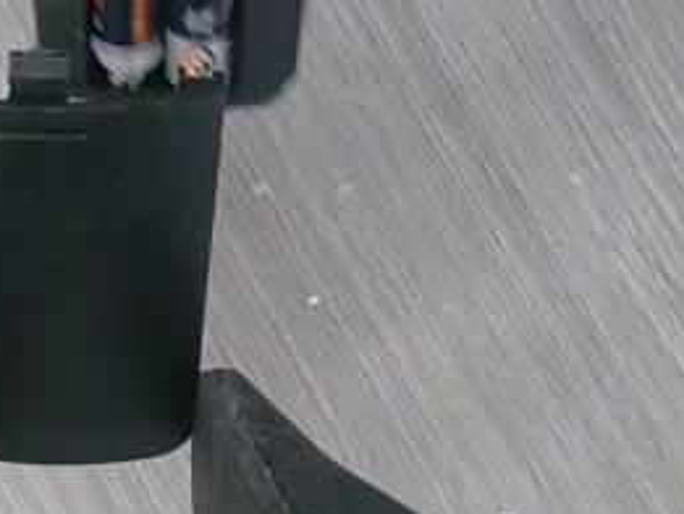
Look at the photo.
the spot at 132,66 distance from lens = 157mm
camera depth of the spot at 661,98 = 335mm
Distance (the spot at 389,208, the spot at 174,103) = 214mm
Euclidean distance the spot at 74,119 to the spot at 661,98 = 249mm
